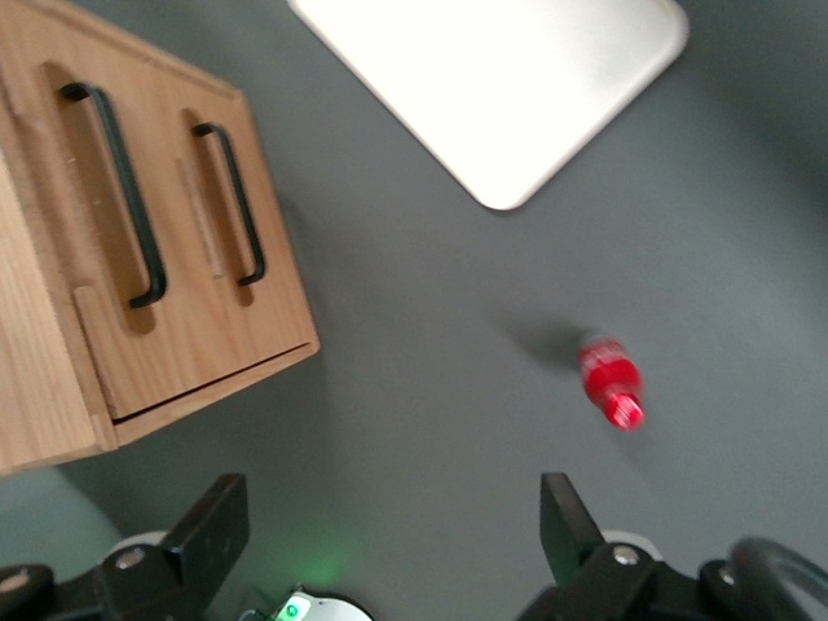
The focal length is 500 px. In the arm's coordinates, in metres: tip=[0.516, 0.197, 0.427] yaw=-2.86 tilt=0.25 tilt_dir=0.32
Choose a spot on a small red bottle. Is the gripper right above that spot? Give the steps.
Small red bottle: pixel (613, 384)
Where the gripper would land: (506, 303)
Gap right in the picture ≈ 0.103 m
Gap up in the picture ≈ -0.052 m
Picture right, in the arm's axes = (cos(yaw), sin(yaw)) = (cos(-2.86), sin(-2.86)) = (-0.961, -0.278)
Picture up, in the arm's axes = (-sin(yaw), cos(yaw)) = (0.278, -0.961)
Move = gap right × picture right + gap up × picture up = 0.103 × (-0.961, -0.278) + (-0.052) × (0.278, -0.961) = (-0.113, 0.021) m
New position = tip + move = (0.516, 0.197) + (-0.113, 0.021) = (0.403, 0.218) m
Length of the move = √((-0.113)² + 0.021²) = 0.115 m
Lined up (within 0.02 m)? 0.115 ≥ 0.02, so no
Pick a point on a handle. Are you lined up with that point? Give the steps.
Handle: pixel (75, 91)
Where the gripper would land: (506, 303)
Gap right in the picture ≈ -0.289 m
Gap up in the picture ≈ 0.190 m
Picture right, in the arm's axes = (cos(yaw), sin(yaw)) = (cos(-2.86), sin(-2.86)) = (-0.961, -0.278)
Picture up, in the arm's axes = (-sin(yaw), cos(yaw)) = (0.278, -0.961)
Move = gap right × picture right + gap up × picture up = -0.289 × (-0.961, -0.278) + 0.190 × (0.278, -0.961) = (0.331, -0.102) m
New position = tip + move = (0.516, 0.197) + (0.331, -0.102) = (0.847, 0.095) m
Length of the move = √(0.331² + (-0.102)²) = 0.346 m
Lined up (within 0.02 m)? 0.346 ≥ 0.02, so no
